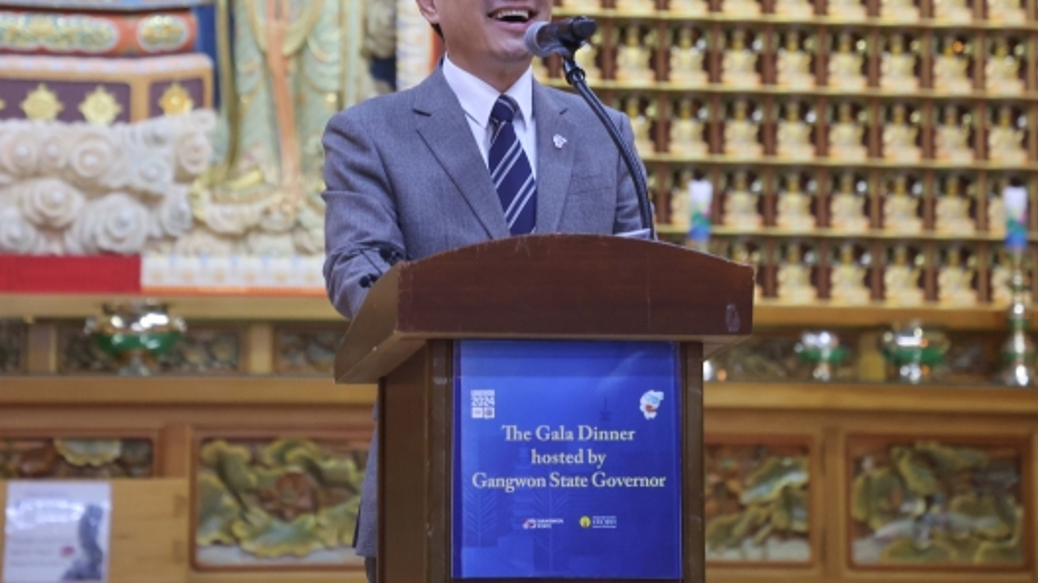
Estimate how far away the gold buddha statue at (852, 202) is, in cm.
1037.7
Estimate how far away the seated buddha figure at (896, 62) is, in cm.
1052.1
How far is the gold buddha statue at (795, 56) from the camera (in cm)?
1043.5
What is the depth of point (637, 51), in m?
10.269
